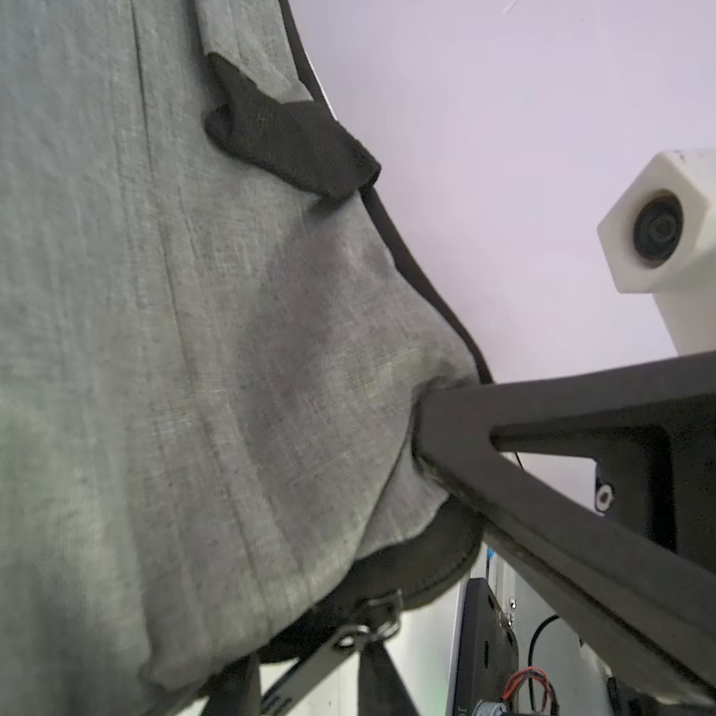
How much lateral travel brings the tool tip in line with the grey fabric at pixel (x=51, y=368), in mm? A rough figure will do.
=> Left: 41 millimetres.
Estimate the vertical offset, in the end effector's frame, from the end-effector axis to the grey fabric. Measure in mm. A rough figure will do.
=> Up: 61 millimetres.
